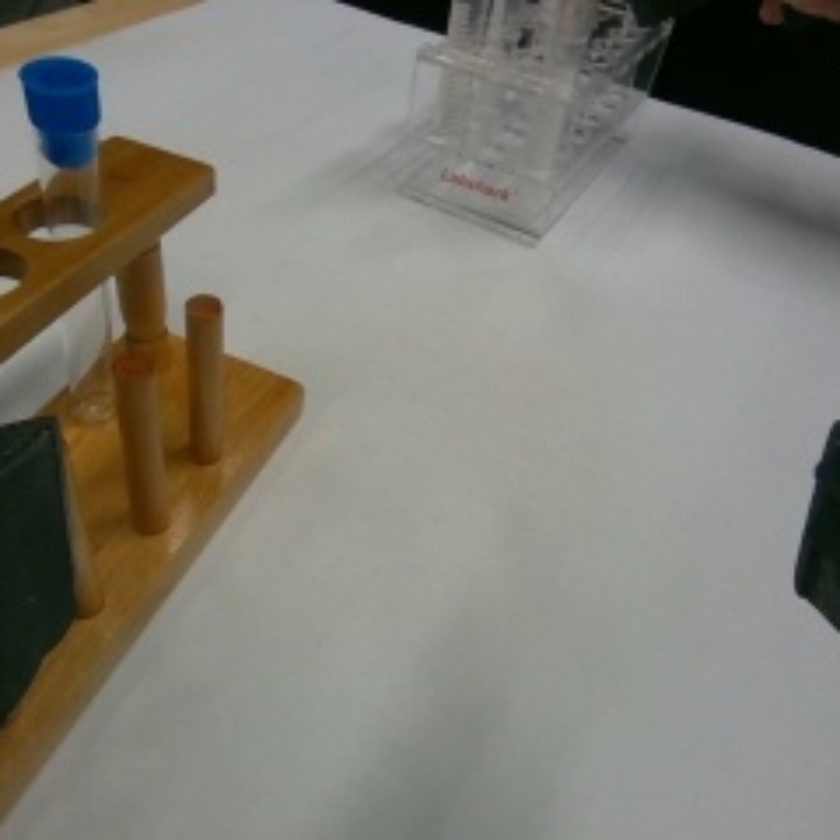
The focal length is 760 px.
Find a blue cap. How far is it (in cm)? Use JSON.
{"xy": [61, 96], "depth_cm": 16.0}
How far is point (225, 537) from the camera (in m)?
0.230
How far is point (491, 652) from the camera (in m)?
0.212
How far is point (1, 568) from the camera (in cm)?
7.2
